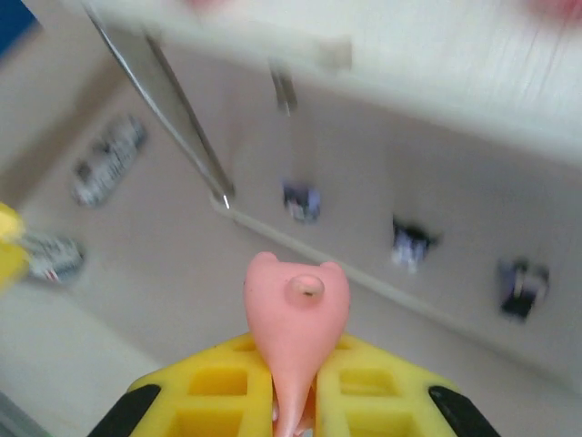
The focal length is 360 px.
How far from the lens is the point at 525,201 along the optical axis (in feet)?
1.298

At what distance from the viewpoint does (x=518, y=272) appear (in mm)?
339

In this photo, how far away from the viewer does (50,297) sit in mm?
503

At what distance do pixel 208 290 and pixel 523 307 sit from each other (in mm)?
356

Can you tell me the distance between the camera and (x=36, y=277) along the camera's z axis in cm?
51.8

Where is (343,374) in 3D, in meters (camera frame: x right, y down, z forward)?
(0.011, 0.030, 0.069)

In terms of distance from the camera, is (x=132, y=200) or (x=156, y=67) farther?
(x=132, y=200)

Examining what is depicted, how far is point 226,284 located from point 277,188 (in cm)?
14.4

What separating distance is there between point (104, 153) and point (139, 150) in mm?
56

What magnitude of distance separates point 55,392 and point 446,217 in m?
0.524

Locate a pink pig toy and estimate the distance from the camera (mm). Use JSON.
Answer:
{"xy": [296, 319], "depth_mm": 71}

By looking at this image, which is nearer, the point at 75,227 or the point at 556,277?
the point at 556,277

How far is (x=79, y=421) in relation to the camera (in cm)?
43.1

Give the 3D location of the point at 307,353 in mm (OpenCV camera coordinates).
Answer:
(4, 27, 70)

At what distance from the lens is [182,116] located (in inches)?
12.51

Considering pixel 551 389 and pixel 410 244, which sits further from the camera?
pixel 551 389

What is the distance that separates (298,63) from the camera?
0.154 meters

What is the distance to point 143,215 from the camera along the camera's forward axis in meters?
0.535
